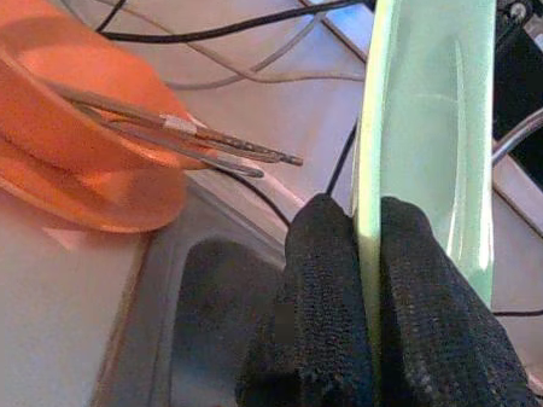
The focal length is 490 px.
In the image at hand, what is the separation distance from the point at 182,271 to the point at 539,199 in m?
0.449

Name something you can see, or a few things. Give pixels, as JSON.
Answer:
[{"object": "orange bowl", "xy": [36, 67]}]

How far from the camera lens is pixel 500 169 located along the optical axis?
55.2 cm

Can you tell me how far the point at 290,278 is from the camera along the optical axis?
69 mm

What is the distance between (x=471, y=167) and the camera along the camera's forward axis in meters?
0.195

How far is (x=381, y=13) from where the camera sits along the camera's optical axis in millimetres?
83

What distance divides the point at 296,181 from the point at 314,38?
0.160 metres

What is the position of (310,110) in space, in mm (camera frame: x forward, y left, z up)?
(527, -43, 100)

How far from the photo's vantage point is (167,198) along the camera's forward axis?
0.380 metres

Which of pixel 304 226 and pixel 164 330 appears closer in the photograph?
pixel 304 226

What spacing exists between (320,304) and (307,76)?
466 mm

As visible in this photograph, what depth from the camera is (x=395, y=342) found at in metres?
0.063

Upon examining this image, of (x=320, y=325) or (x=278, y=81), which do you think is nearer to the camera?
(x=320, y=325)

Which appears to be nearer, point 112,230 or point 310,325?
point 310,325

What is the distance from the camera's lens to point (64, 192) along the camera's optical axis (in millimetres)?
296

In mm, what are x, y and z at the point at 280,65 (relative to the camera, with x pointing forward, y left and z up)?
(501, -10, 141)

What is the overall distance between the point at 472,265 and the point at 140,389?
0.157 meters

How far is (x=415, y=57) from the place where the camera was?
16.3 centimetres
